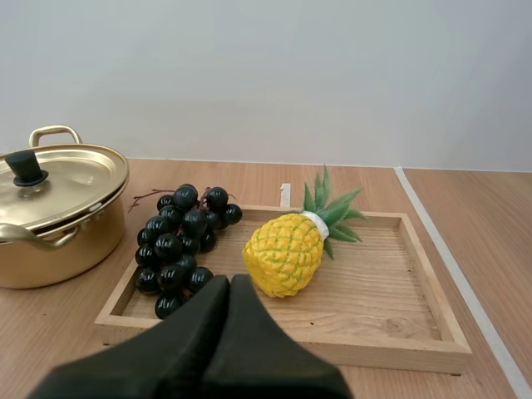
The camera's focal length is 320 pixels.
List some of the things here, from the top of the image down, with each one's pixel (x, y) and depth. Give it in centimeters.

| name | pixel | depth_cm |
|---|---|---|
| gold metal pot | [61, 214] | 25.1 |
| yellow toy pineapple | [282, 256] | 23.6 |
| wooden tray | [381, 302] | 26.4 |

